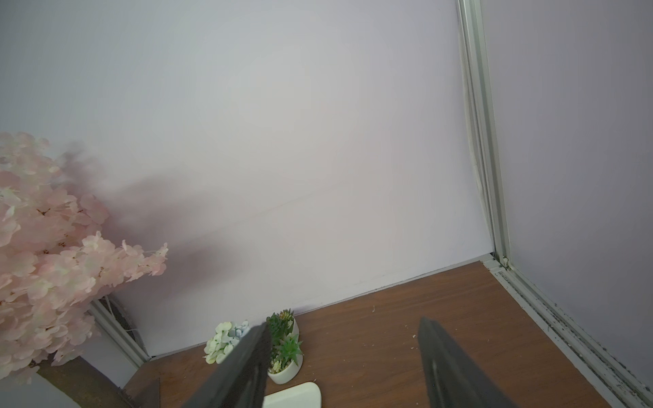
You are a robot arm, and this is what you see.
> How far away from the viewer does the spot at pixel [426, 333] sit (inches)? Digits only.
3.3
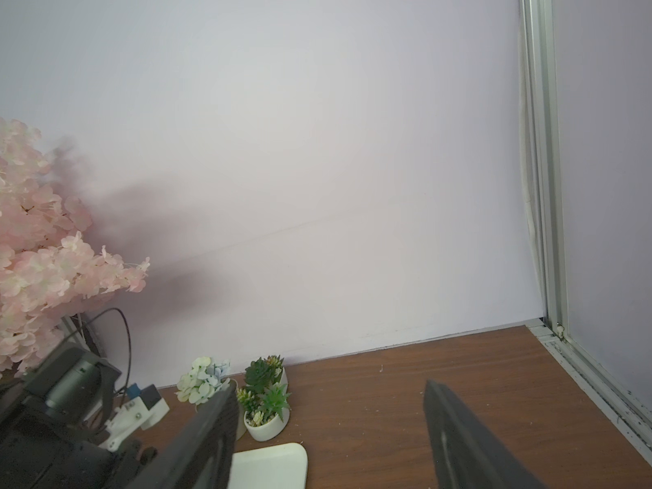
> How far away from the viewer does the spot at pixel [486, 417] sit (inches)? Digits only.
15.8
